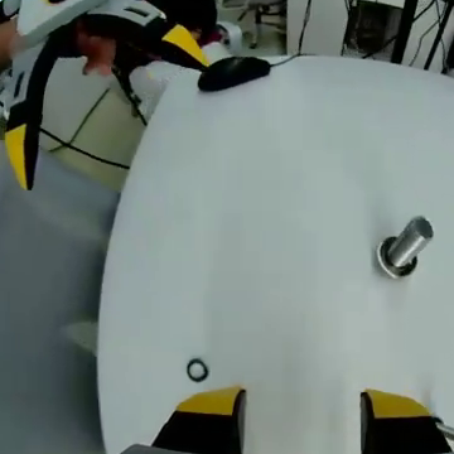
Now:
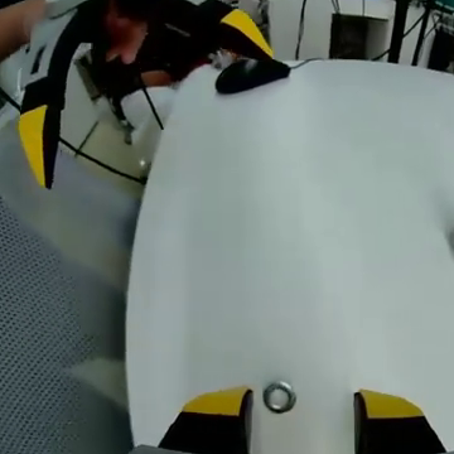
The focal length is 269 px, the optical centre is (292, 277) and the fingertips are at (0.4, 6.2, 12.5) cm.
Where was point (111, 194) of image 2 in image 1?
[94, 189]
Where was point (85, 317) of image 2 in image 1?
[65, 287]
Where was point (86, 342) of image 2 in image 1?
[64, 307]
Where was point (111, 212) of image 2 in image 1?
[94, 205]
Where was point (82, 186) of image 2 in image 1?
[63, 183]
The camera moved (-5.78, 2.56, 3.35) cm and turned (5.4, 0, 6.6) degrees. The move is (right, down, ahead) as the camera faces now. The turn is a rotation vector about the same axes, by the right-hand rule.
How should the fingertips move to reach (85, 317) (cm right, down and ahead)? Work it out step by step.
Match in image 1: (65, 287)
Lens distortion: too large to triangulate
Depth by eye: about 15.2 cm
Right of the camera: about -15.2 cm
Down from the camera: about 2.9 cm
From the fingertips = (right, down, depth) - fingertips = (-15.2, 2.9, 15.2) - (0.4, 6.2, 12.5) = (-15.6, -3.3, 2.7) cm
Is that point where the fingertips would close? no
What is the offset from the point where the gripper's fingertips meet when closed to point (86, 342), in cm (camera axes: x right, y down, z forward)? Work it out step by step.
Match in image 1: (64, 307)
Lens distortion: too large to triangulate
Depth by eye: about 14.7 cm
Right of the camera: about -14.8 cm
Down from the camera: about 4.6 cm
From the fingertips = (right, down, depth) - fingertips = (-14.8, 4.6, 14.7) - (0.4, 6.2, 12.5) = (-15.2, -1.6, 2.2) cm
Is that point where the fingertips would close? no
